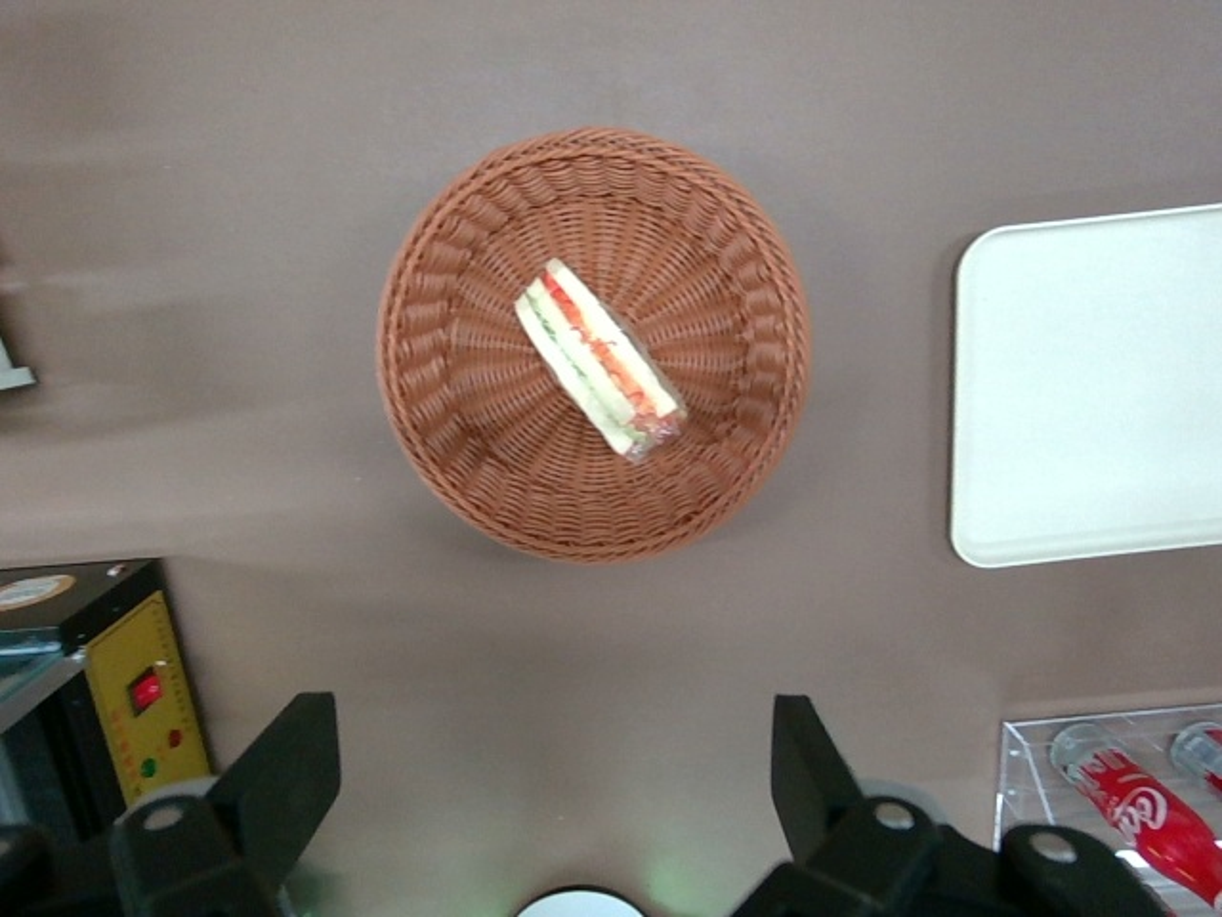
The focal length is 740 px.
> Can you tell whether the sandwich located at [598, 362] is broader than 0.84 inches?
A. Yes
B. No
A
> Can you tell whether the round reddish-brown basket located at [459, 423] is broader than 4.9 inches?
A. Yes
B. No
A
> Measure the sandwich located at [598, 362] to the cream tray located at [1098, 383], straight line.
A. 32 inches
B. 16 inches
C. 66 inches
B
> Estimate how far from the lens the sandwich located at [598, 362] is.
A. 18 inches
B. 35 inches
A
